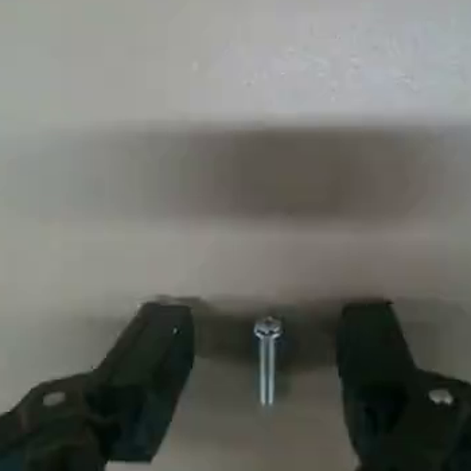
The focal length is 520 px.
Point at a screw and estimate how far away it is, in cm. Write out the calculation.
Pixel: (267, 368)
Edge pixels: (267, 316), (267, 405)
Apparent size = 405 - 316 = 89 px
True size ≈ 3.0 cm
Distance from the camera = focal length × true size / apparent size = 520 × 3.0 / 89 = 17.5 cm
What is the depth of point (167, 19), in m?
0.159
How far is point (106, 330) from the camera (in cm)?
16.9
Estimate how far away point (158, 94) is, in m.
0.161
